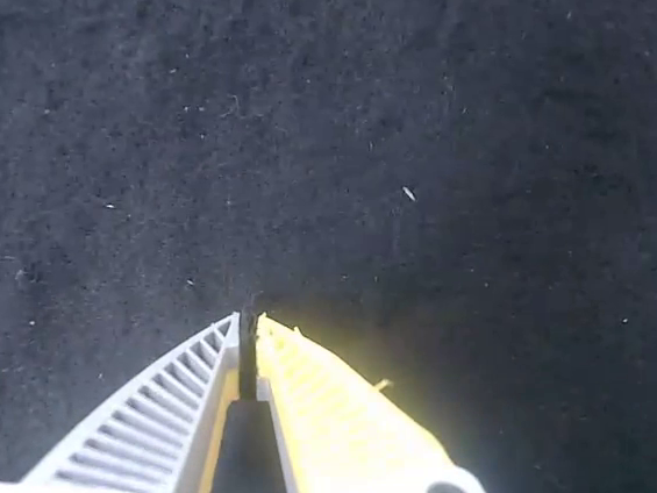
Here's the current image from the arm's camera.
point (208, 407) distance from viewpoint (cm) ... 9.5
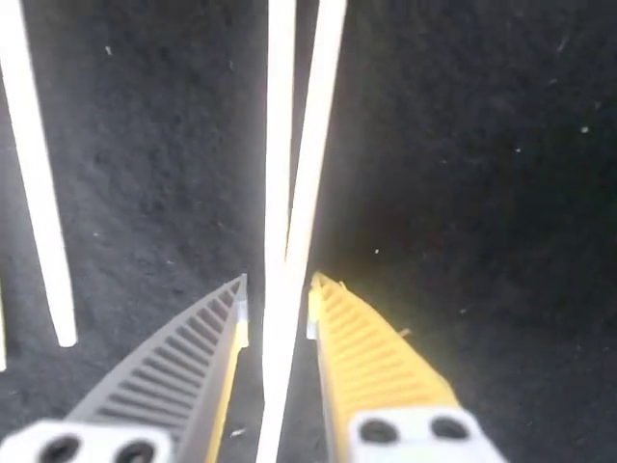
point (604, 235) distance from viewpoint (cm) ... 11.6
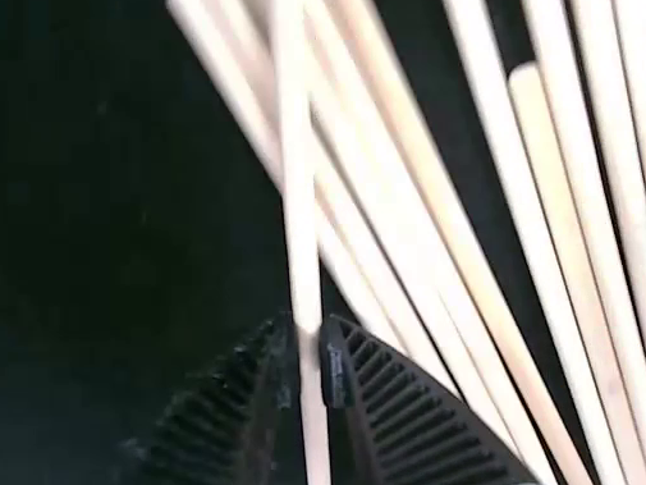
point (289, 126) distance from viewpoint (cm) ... 11.1
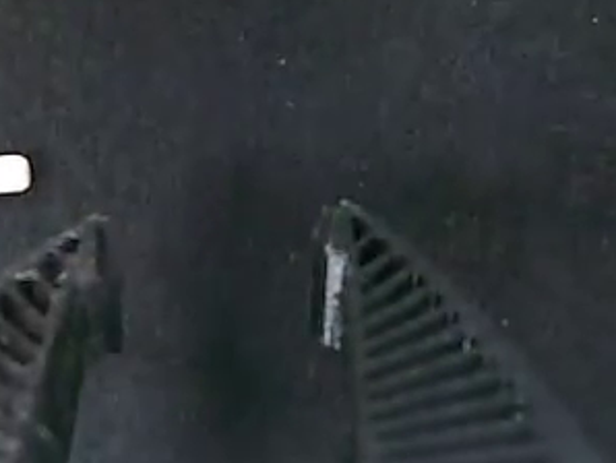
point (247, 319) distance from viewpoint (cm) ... 14.6
